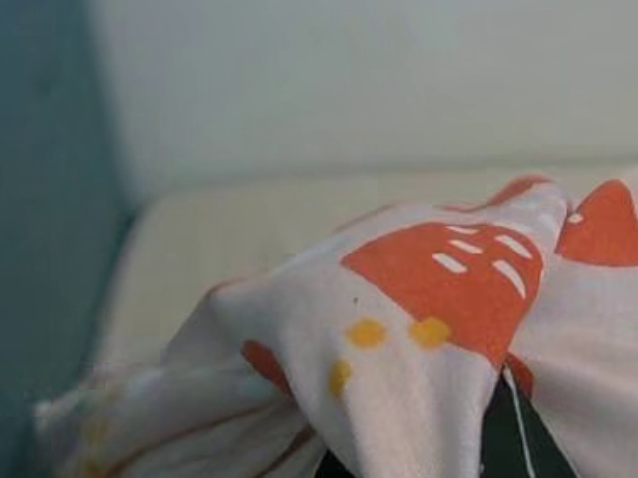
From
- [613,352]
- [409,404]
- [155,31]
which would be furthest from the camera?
[155,31]

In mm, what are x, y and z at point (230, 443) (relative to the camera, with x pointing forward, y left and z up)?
(131, 16, -37)

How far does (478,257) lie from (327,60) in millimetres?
780

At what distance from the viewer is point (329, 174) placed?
0.866 meters

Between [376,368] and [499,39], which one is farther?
[499,39]

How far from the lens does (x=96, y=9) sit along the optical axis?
81.5 cm

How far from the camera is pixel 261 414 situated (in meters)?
0.120

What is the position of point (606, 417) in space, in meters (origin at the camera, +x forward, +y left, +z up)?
(0.099, -0.042, -0.026)

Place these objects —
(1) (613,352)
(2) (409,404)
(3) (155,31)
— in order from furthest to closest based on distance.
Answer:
(3) (155,31), (1) (613,352), (2) (409,404)

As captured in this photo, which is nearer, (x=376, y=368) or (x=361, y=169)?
(x=376, y=368)

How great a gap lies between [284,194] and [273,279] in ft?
2.387

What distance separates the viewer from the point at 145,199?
2.756 ft

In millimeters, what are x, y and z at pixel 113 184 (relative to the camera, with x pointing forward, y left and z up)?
(816, 232, 62)

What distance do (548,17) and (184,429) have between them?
822mm

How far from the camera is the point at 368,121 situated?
0.890m

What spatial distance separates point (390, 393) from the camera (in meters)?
0.073

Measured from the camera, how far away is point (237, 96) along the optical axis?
866 millimetres

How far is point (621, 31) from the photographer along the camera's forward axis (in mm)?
849

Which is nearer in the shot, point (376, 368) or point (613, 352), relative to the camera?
point (376, 368)

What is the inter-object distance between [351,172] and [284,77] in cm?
14.1

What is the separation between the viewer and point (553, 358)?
0.109m

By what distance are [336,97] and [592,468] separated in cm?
80.5

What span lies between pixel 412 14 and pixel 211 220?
0.340 metres
